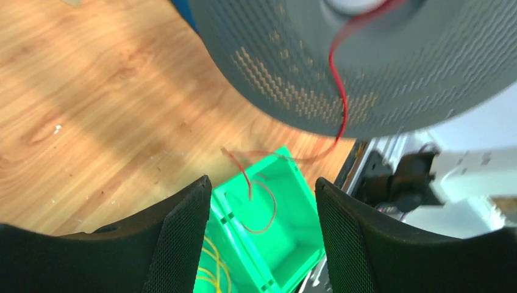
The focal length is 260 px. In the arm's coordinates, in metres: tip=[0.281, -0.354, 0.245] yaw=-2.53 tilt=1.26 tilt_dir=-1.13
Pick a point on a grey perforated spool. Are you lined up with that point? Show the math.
Grey perforated spool: pixel (422, 69)
Spot straight below the gripper: (177, 214)
Offset right in the picture: about 0.067 m
Offset up in the picture: about 0.061 m
Picture right, in the arm's axes = (cos(yaw), sin(yaw)) = (cos(-2.53), sin(-2.53)) = (-0.819, -0.574)
Picture up, in the arm's axes = (-sin(yaw), cos(yaw)) = (0.574, -0.819)
Move = offset right * picture right + offset up * picture up = 0.067 * (-0.819, -0.574) + 0.061 * (0.574, -0.819) = (-0.020, -0.088) m
Target = tip + move = (0.281, -0.354) + (-0.020, -0.088) = (0.261, -0.442) m
Length of the move = sqrt((-0.020)^2 + (-0.088)^2) = 0.090 m
Lined up (within 0.02 m)? 0.090 >= 0.02, so no
